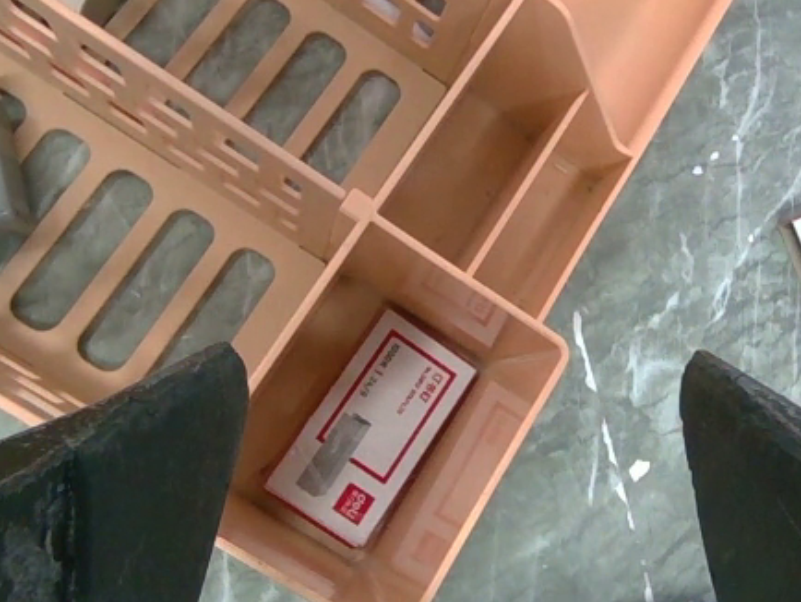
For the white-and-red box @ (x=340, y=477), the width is 3.6 centimeters.
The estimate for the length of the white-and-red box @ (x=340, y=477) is 6.9 centimeters.
